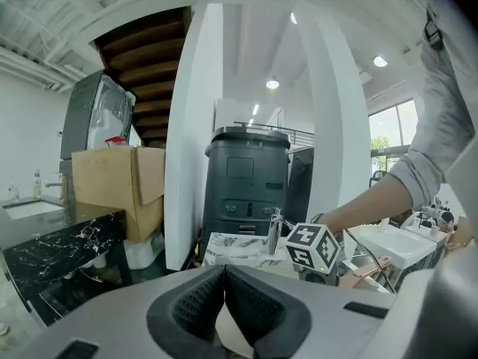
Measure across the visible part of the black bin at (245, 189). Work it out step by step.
Actual span ≈ 54.8 cm
Opposite edges: (205, 189), (286, 199)
Span in pixels = sqrt((286 - 205)^2 + (199 - 189)^2) = 82 px
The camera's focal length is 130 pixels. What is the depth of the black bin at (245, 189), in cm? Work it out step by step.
Distance from the camera = focal length * actual span / span in pixels = 130 * 54.8 / 82 = 86.9 cm
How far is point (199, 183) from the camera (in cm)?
125.2
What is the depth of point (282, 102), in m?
4.109
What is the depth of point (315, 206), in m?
0.688
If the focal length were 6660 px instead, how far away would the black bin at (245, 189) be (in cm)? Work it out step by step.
Distance from the camera = focal length * actual span / span in pixels = 6660 * 54.8 / 82 = 4450.8 cm
